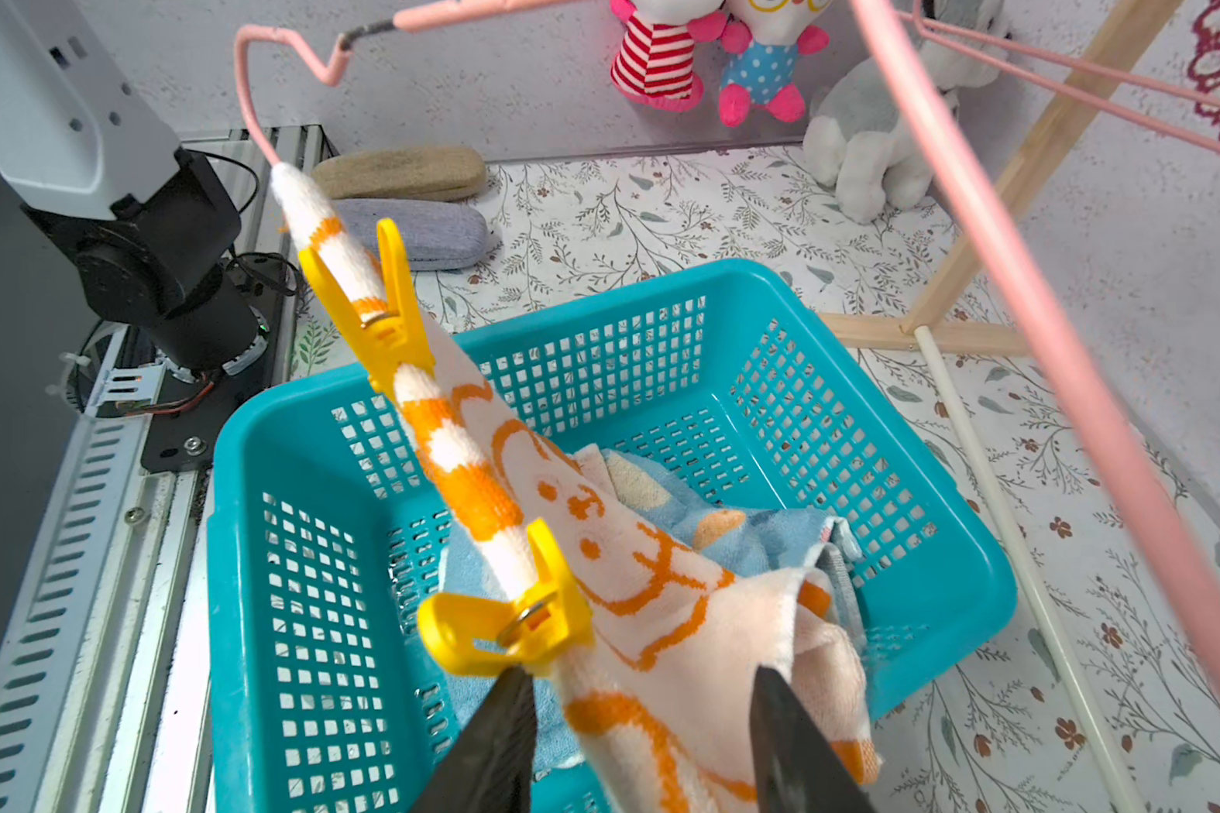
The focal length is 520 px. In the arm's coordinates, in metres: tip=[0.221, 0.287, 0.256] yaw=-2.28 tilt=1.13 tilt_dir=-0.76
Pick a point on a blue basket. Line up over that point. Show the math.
Blue basket: at (689, 369)
Going straight down, the gripper lands at: (598, 787)
Error right in the picture ≈ 0.058 m
Error up in the picture ≈ 0.259 m
Picture right, in the arm's axes = (cos(yaw), sin(yaw)) = (cos(-2.28), sin(-2.28)) = (-0.651, -0.759)
Picture up, in the arm's axes = (-sin(yaw), cos(yaw)) = (0.759, -0.651)
Move = error right × picture right + error up × picture up = 0.058 × (-0.651, -0.759) + 0.259 × (0.759, -0.651) = (0.159, -0.213) m
Goal = tip + move = (0.221, 0.287) + (0.159, -0.213) = (0.380, 0.074) m
Length of the move = √(0.159² + (-0.213)²) = 0.266 m
Already lined up (within 0.02 m)? 0.266 ≥ 0.02, so no
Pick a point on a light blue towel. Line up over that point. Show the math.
Light blue towel: at (751, 540)
Going straight down, the gripper lands at: (598, 787)
Error right in the picture ≈ 0.076 m
Error up in the picture ≈ 0.102 m
Picture right, in the arm's axes = (cos(yaw), sin(yaw)) = (cos(-2.28), sin(-2.28)) = (-0.651, -0.759)
Picture up, in the arm's axes = (-sin(yaw), cos(yaw)) = (0.759, -0.651)
Move = error right × picture right + error up × picture up = 0.076 × (-0.651, -0.759) + 0.102 × (0.759, -0.651) = (0.028, -0.124) m
Goal = tip + move = (0.221, 0.287) + (0.028, -0.124) = (0.249, 0.163) m
Length of the move = √(0.028² + (-0.124)²) = 0.127 m
Already lined up (within 0.02 m)? 0.127 ≥ 0.02, so no
